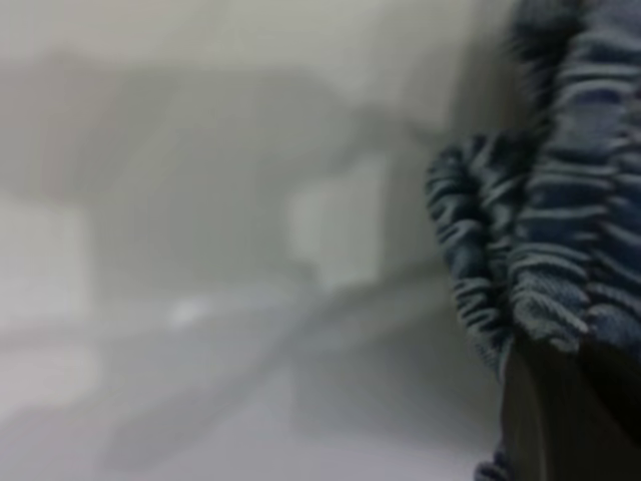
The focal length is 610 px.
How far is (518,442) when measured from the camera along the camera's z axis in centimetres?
11.5

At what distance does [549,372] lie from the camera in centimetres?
10.8

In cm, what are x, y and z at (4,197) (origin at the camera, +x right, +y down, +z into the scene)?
(-11.0, -1.7, 21.2)

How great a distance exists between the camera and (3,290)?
0.210 meters

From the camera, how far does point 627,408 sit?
96 millimetres

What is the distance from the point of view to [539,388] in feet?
0.339

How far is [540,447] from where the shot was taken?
8.8cm

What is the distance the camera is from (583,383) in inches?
4.14

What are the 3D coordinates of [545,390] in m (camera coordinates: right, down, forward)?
(0.036, 0.024, 0.103)

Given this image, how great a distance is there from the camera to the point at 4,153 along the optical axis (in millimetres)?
212

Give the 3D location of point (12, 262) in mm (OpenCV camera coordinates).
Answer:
(-108, 5, 212)

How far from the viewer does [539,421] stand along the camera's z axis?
0.310ft
